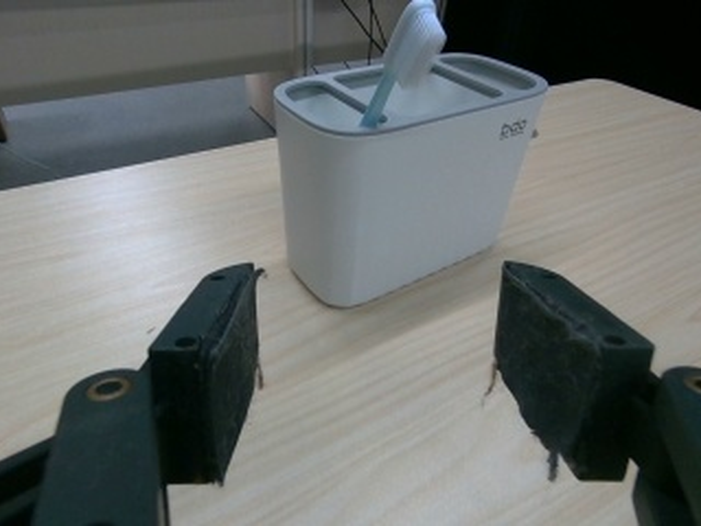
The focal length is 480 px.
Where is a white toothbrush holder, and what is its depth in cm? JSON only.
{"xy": [404, 180], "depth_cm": 23.3}
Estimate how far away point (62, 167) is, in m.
1.787
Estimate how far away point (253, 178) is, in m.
0.399
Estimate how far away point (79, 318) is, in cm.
26.6
